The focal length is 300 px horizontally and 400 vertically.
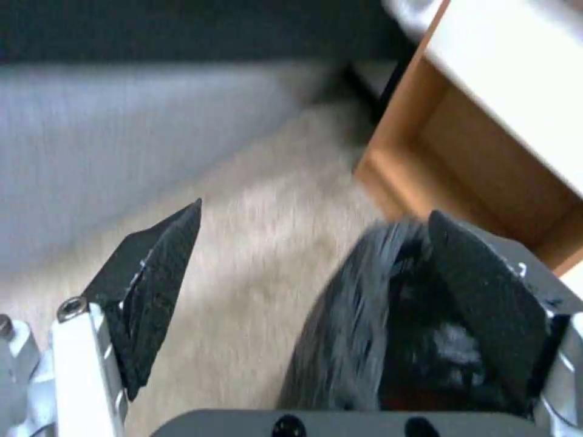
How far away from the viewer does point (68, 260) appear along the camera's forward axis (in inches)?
15.25

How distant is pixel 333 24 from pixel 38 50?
434mm

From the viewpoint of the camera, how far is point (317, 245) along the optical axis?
59.1cm

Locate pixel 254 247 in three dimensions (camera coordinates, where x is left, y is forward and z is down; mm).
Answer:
(63, 525, 39)

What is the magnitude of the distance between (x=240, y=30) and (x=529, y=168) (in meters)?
0.748

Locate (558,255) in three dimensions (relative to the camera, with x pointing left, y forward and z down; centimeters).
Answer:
(-50.1, 54.9, 5.3)

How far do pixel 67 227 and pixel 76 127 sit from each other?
11.8 cm

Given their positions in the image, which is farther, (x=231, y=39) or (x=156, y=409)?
(x=231, y=39)

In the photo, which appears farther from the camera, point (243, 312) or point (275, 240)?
point (275, 240)

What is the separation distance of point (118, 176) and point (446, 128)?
844mm

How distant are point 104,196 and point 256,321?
0.812ft

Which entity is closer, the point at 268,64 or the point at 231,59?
the point at 231,59

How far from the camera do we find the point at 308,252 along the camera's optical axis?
57.2cm

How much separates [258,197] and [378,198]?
330 millimetres

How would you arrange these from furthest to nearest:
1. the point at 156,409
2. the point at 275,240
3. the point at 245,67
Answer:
1. the point at 275,240
2. the point at 245,67
3. the point at 156,409

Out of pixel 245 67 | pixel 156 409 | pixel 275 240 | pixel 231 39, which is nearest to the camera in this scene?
pixel 156 409

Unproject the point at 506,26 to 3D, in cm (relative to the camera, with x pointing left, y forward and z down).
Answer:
(-36.2, 49.3, -24.1)

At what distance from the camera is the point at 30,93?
0.266 m

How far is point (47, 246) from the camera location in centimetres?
36.9

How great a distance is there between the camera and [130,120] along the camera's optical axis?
355 millimetres

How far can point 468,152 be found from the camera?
2.726 feet

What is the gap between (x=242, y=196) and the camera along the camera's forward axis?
1.887 feet

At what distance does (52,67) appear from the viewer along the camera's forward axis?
27.0 centimetres
